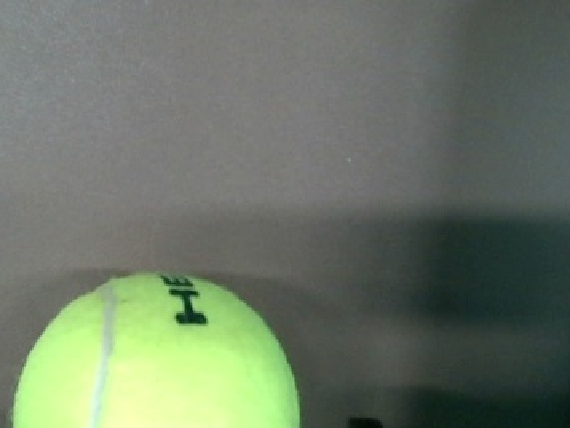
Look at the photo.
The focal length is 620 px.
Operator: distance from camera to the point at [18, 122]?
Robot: 0.161 meters
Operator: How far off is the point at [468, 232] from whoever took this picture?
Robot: 0.184 meters
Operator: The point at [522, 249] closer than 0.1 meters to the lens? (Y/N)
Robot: N
